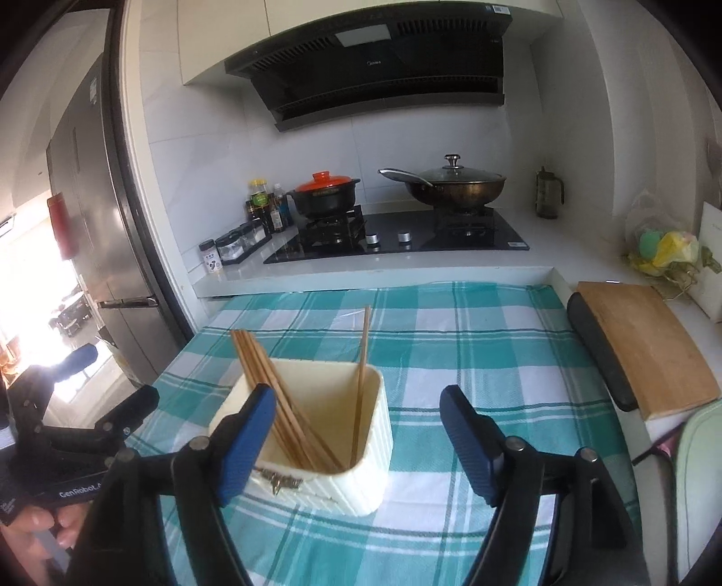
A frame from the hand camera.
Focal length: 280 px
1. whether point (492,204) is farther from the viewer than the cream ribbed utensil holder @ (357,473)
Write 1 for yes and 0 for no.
1
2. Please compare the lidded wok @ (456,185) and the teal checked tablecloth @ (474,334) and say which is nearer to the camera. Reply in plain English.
The teal checked tablecloth is closer.
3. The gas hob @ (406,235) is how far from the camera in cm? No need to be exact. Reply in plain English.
I'd estimate 71 cm.
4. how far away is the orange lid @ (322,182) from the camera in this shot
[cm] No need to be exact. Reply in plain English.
Depth: 80 cm.
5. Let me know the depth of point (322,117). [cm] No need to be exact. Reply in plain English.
Somewhere near 86 cm.
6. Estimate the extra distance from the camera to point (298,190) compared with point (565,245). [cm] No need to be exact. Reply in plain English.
22 cm.
